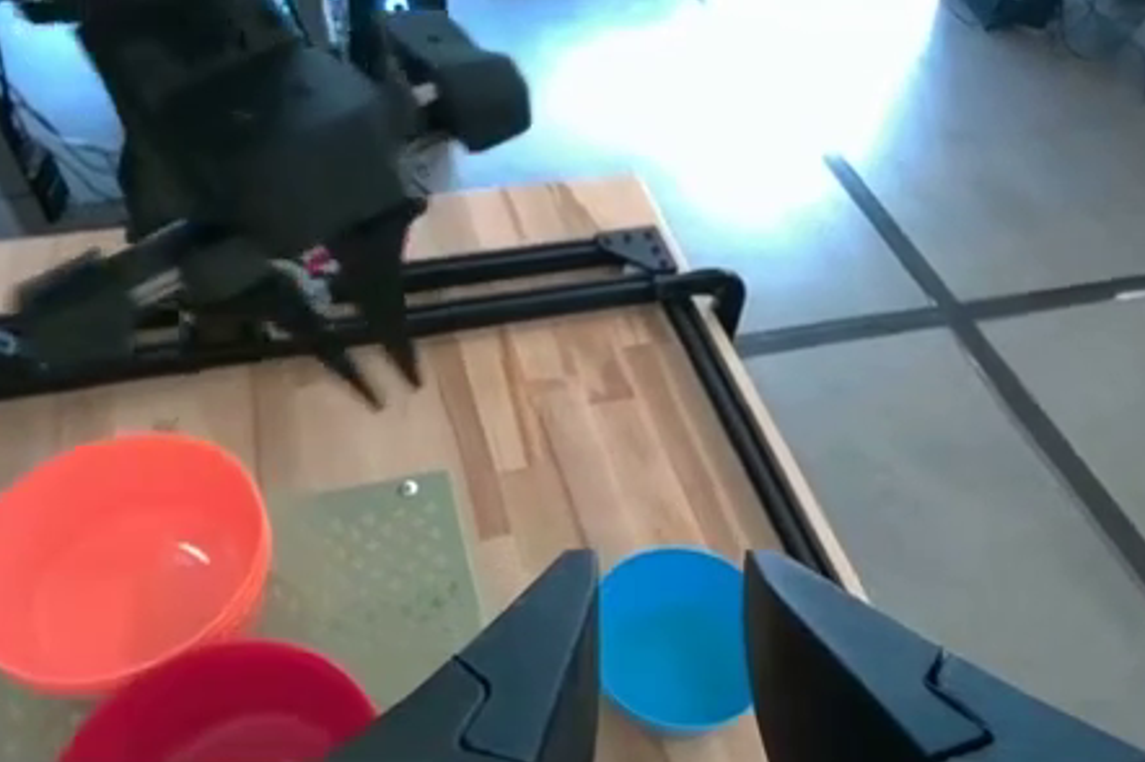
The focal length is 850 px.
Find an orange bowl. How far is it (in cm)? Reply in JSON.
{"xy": [110, 574], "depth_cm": 37.7}
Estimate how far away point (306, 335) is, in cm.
30.8
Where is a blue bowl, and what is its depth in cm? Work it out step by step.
Pixel: (669, 600)
Edges: (666, 547), (679, 731)
Size in the image = √((679 - 666)² + (731 - 547)²) = 184 px
True size ≈ 11.4 cm
Depth = focal length × true size / size in the image = 850 × 11.4 / 184 = 52.7 cm
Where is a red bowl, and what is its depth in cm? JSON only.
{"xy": [247, 703], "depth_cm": 34.9}
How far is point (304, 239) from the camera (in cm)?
25.3
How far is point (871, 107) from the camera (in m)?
2.772
